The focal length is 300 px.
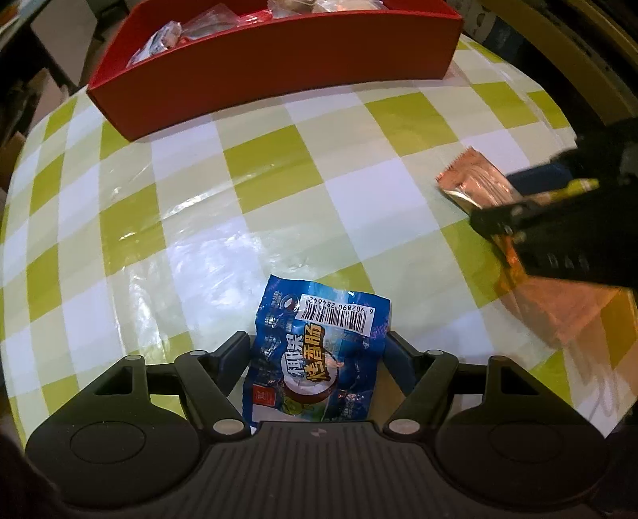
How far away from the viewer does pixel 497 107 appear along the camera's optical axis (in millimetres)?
195

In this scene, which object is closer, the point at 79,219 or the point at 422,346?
the point at 422,346

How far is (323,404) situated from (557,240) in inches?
4.94

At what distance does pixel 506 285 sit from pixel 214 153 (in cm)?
21.3

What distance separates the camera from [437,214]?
0.566 ft

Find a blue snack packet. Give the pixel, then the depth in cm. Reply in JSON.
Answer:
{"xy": [319, 355], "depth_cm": 13.7}

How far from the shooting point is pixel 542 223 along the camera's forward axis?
94 millimetres

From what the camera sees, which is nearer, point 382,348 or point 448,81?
point 382,348

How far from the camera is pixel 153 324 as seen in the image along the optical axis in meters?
0.160

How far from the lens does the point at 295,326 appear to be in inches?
5.56

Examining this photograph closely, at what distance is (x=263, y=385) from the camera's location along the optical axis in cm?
13.8

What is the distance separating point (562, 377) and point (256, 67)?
0.987ft

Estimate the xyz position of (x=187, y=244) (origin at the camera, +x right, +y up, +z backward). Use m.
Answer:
(-0.081, 0.015, -0.172)

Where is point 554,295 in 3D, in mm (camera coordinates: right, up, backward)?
(162, -18, -156)

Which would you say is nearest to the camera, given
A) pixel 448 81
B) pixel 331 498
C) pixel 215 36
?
pixel 331 498

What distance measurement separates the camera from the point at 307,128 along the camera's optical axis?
191 millimetres

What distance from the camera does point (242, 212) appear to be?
17.6 cm

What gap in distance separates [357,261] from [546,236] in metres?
0.102
